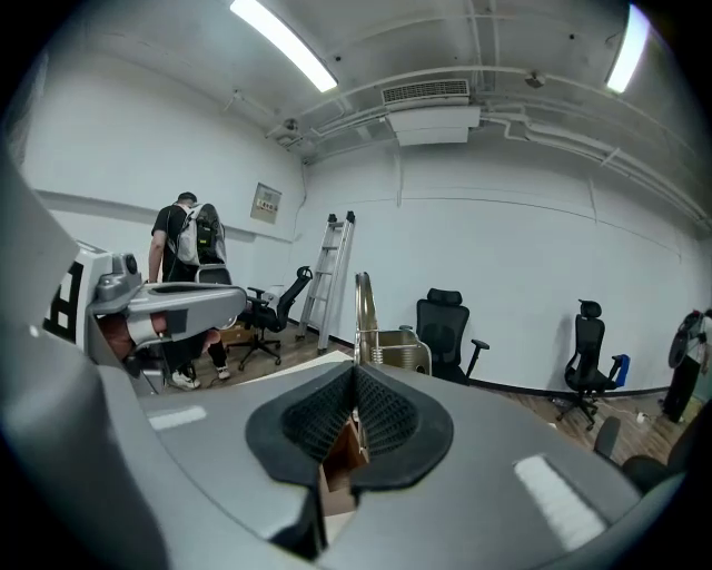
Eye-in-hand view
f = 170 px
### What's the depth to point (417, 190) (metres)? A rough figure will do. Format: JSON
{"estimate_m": 3.45}

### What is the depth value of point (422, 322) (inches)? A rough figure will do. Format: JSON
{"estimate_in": 108}

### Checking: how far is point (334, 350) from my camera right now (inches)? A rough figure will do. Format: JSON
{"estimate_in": 150}

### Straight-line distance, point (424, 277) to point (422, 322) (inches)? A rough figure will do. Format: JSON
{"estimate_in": 42}

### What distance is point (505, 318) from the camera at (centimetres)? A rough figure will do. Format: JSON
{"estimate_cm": 253}

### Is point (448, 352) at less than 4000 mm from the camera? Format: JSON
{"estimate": true}

